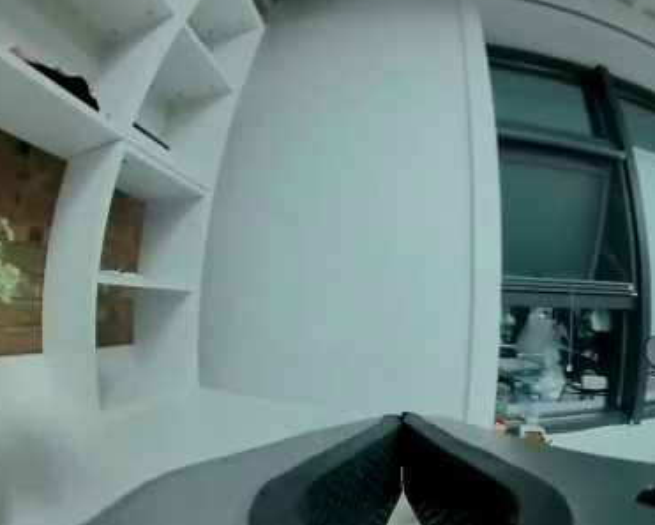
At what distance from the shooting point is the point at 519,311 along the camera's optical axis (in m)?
1.089

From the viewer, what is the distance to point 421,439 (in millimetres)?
81

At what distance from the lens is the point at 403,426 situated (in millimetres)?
91

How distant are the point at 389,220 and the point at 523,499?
0.897 m

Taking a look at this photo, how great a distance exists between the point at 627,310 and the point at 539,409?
720 mm

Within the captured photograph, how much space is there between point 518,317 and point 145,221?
1568 mm

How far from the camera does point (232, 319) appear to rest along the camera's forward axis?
39.08 inches

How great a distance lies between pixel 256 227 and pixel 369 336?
57.8 centimetres

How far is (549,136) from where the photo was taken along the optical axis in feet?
3.274

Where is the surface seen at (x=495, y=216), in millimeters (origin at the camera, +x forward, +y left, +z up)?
(789, -564, 168)

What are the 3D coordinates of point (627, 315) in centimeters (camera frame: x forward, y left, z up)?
(80.8, -150.3, -25.3)

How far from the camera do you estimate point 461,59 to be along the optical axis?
93.3 centimetres

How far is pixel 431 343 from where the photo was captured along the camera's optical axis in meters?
0.790

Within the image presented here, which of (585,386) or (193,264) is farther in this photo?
(585,386)

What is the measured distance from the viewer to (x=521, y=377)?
1.059 meters

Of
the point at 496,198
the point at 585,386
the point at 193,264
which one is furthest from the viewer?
the point at 585,386

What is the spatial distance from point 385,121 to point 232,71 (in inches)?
22.33

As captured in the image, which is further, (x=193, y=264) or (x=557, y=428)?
(x=557, y=428)

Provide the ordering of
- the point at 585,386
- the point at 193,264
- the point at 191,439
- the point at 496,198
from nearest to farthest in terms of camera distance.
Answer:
the point at 191,439 → the point at 193,264 → the point at 496,198 → the point at 585,386

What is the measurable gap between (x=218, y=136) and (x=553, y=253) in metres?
1.573

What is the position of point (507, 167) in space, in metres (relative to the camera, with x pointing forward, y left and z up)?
(1.152, -0.912, 0.523)

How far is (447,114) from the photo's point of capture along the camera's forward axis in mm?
904

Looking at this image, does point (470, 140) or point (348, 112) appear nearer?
point (470, 140)
